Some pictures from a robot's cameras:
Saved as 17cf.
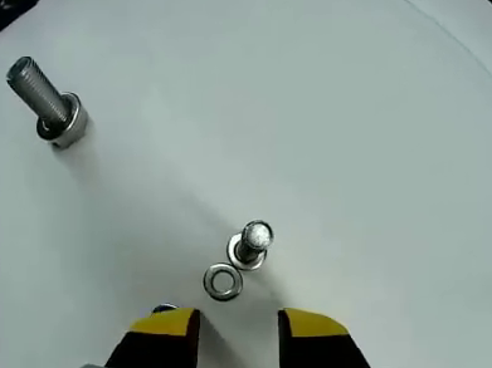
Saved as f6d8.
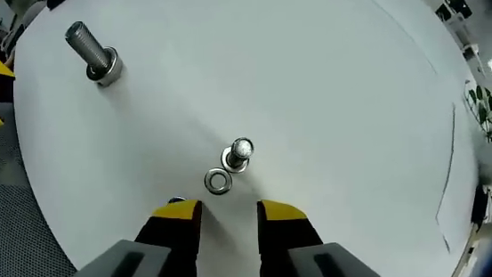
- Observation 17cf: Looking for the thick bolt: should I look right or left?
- Left
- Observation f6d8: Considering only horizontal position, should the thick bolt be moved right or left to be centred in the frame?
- Right
